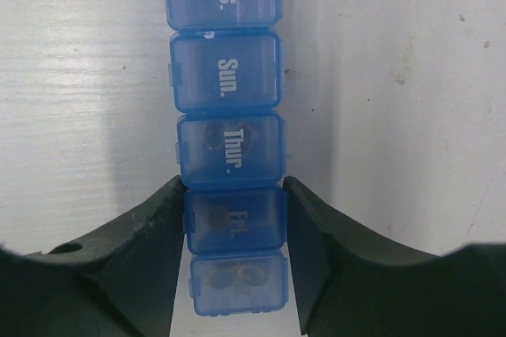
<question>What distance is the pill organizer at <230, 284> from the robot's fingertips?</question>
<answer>I'd put it at 0.041 metres.</answer>
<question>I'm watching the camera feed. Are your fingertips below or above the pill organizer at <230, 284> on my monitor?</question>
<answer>The fingertips appear above the pill organizer at <230, 284> in the picture.</answer>
